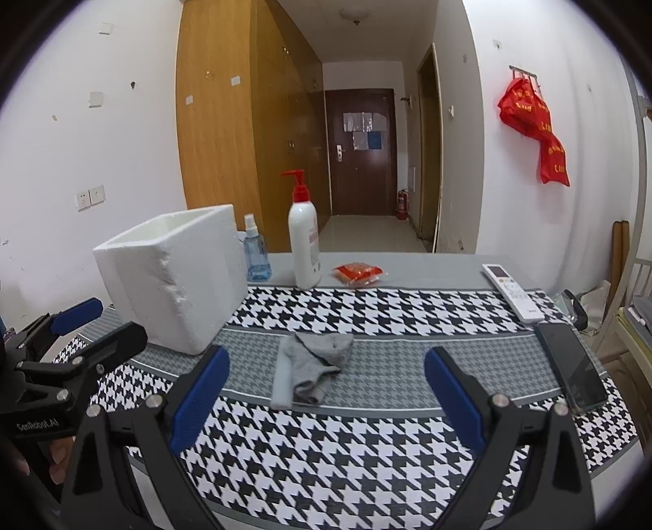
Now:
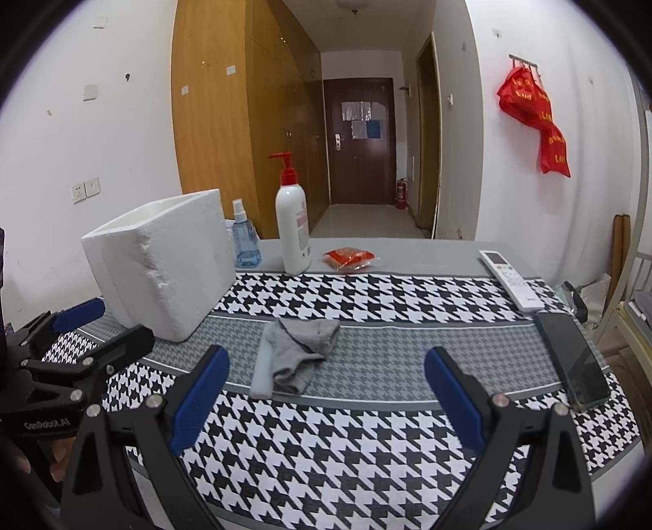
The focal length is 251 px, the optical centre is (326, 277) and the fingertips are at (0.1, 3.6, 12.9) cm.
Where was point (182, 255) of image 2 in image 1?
[199, 270]
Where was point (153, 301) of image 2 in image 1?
[170, 315]
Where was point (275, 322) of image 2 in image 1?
[290, 336]
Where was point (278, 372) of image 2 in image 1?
[299, 385]
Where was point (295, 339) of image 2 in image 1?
[313, 353]
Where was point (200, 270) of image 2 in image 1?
[215, 285]
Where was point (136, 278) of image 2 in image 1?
[153, 292]
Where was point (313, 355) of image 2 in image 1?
[330, 368]
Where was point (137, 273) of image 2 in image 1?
[155, 288]
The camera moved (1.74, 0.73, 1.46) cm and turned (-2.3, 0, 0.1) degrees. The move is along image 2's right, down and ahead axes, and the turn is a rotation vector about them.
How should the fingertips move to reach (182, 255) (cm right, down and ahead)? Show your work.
In image 1: (199, 270)
Lens distortion: too large to triangulate
Depth ≈ 27.5 cm
Right of the camera ≈ -18.0 cm
Down from the camera ≈ -2.8 cm
From the fingertips = (right, down, depth) - fingertips = (-18.0, -2.8, 27.5) - (0.1, 3.6, 12.9) = (-18.1, -6.4, 14.6) cm
Between the fingers? no
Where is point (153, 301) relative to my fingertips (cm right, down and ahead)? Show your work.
In image 1: (170, 315)
Lens distortion: too large to triangulate
Depth ≈ 24.8 cm
Right of the camera ≈ -20.9 cm
Down from the camera ≈ 2.8 cm
From the fingertips = (right, down, depth) - fingertips = (-20.9, 2.8, 24.8) - (0.1, 3.6, 12.9) = (-21.0, -0.8, 11.9) cm
Between the fingers? no
